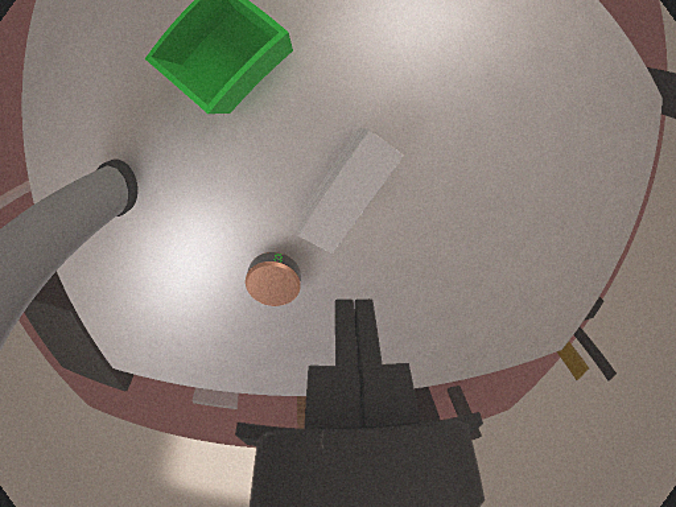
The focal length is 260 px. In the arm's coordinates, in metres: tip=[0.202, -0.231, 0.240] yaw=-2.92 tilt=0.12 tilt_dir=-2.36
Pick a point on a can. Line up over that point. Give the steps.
Can: at (273, 279)
Where the gripper would land: (328, 198)
Error right in the picture ~ -0.080 m
Error up in the picture ~ -0.127 m
Picture right, in the arm's axes = (cos(yaw), sin(yaw)) = (cos(-2.92), sin(-2.92)) = (-0.976, -0.220)
Picture up, in the arm's axes = (-sin(yaw), cos(yaw)) = (0.220, -0.976)
Move = error right * picture right + error up * picture up = -0.080 * (-0.976, -0.220) + (-0.127) * (0.220, -0.976) = (0.050, 0.142) m
New position = tip + move = (0.202, -0.231) + (0.050, 0.142) = (0.252, -0.089) m
Length of the move = sqrt(0.050**2 + 0.142**2) = 0.151 m
Lined up already (within 0.02 m)? 0.151 >= 0.02, so no
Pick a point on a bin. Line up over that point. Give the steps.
Bin: at (219, 52)
Where the gripper would land: (328, 198)
Error right in the picture ~ -0.131 m
Error up in the picture ~ 0.191 m
Picture right, in the arm's axes = (cos(yaw), sin(yaw)) = (cos(-2.92), sin(-2.92)) = (-0.976, -0.220)
Picture up, in the arm's axes = (-sin(yaw), cos(yaw)) = (0.220, -0.976)
Move = error right * picture right + error up * picture up = -0.131 * (-0.976, -0.220) + 0.191 * (0.220, -0.976) = (0.170, -0.158) m
New position = tip + move = (0.202, -0.231) + (0.170, -0.158) = (0.372, -0.389) m
Length of the move = sqrt(0.170**2 + (-0.158)**2) = 0.232 m
Lined up already (within 0.02 m)? 0.232 >= 0.02, so no
